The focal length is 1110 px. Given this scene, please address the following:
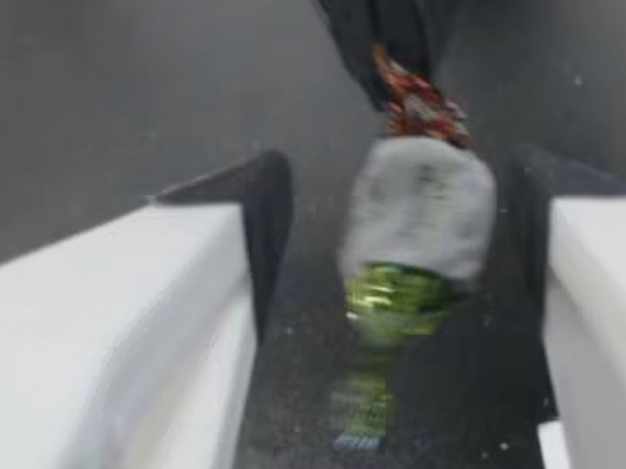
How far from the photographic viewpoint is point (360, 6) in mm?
172

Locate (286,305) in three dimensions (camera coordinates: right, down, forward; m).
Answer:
(-0.009, 0.026, 0.407)

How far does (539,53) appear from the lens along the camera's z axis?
1.480ft

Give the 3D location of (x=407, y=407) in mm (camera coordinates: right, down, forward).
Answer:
(31, 57, 370)

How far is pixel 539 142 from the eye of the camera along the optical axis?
1.379ft

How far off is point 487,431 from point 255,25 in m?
0.238

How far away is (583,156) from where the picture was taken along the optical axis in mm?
411

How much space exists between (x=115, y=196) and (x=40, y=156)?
51 mm

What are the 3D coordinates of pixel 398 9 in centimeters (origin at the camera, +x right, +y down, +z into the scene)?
(1.3, -3.5, 17.0)

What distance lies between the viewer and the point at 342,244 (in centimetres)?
41.8

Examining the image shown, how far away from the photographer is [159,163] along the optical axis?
0.473 m

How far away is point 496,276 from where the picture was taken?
1.278 feet

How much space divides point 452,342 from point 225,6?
22.6 cm

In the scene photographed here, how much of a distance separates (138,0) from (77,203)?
0.129 m

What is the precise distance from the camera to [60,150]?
49.5 centimetres

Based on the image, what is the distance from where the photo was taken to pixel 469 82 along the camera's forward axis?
0.452 metres

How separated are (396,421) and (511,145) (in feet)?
0.397
